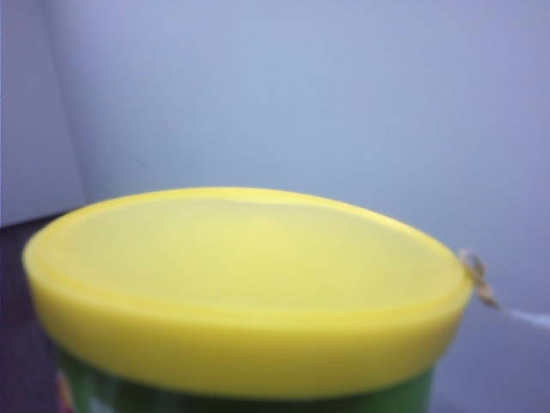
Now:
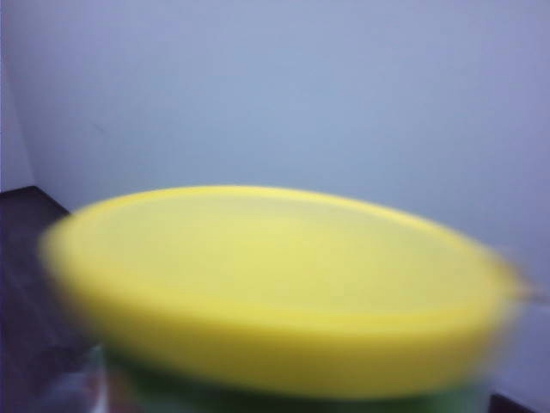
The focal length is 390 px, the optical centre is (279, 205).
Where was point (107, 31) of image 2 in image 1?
[146, 78]
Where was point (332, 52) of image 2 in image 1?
[336, 114]
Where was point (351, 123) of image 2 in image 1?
[355, 180]
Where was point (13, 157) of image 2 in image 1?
[67, 182]
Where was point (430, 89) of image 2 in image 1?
[425, 155]
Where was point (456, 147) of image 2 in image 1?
[451, 212]
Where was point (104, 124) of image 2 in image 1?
[144, 160]
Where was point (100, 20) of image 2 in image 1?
[140, 68]
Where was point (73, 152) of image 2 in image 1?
[118, 182]
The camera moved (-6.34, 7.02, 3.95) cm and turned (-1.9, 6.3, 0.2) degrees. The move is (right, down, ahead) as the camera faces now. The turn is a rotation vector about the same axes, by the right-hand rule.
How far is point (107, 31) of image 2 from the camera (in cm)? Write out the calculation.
In image 1: (146, 78)
Lens distortion: small
Without the rotation = (146, 78) rotated by (1.9, -6.3, -0.2) degrees = (94, 58)
Disparity in y = 58 - 31 = 27 px
Pixels from centre = 58 - 205 = -147 px
Depth = (focal length * move down - pixels from centre * move ahead) / disparity = (390 * 7.02 - (-147) * 3.95) / 27 = (2737.8 - (-580.65)) / 27 = 3318.45 / 27 = 122.9 cm
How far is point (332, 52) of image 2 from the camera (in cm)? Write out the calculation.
In image 1: (336, 114)
Lens distortion: small
Without the rotation = (336, 114) rotated by (1.9, -6.3, -0.2) degrees = (293, 101)
Disparity in y = 101 - 52 = 49 px
Pixels from centre = 101 - 205 = -104 px
Depth = (focal length * move down - pixels from centre * move ahead) / disparity = (390 * 7.02 - (-104) * 3.95) / 49 = (2737.8 - (-410.8)) / 49 = 3148.6 / 49 = 64.3 cm
